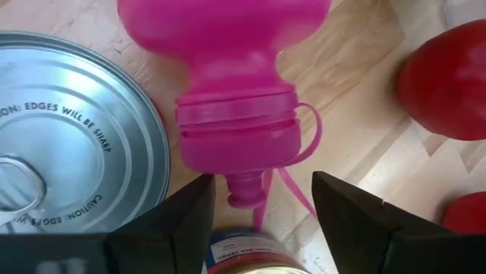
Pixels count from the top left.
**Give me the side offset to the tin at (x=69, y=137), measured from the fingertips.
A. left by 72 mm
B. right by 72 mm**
A.

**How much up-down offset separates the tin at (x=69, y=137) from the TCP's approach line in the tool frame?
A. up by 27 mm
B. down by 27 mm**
A.

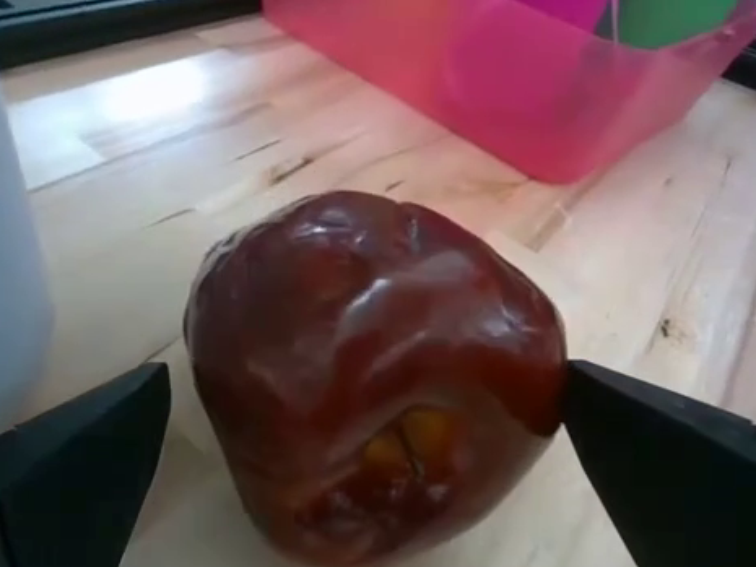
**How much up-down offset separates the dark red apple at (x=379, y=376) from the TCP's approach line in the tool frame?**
Up by 15 mm.

